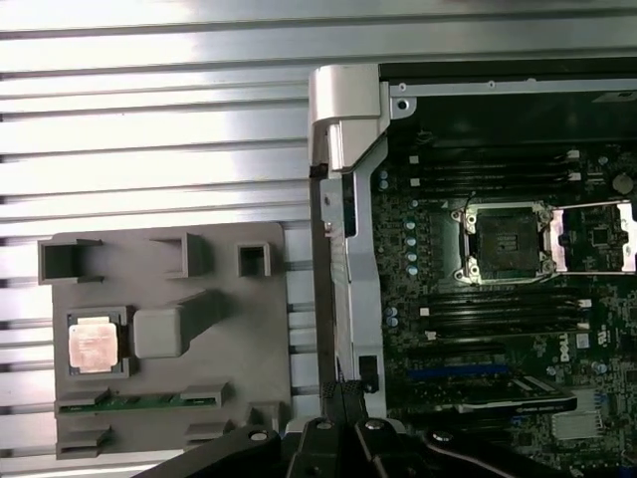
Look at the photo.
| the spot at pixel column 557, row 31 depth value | 39.0 cm |
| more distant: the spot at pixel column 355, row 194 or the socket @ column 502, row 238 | the socket @ column 502, row 238 |
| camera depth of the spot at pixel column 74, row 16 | 38.1 cm |
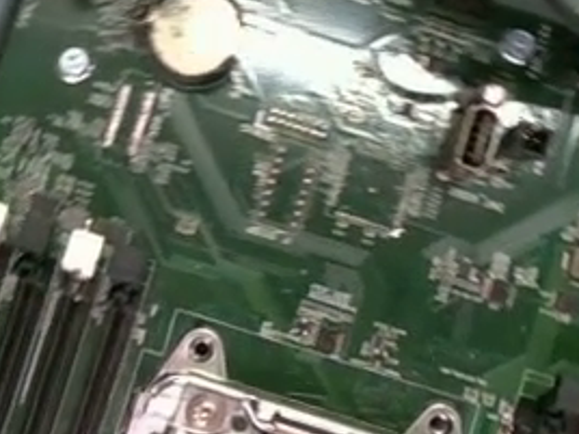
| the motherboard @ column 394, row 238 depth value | 19.7 cm |
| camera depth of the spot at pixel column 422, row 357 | 19.5 cm |
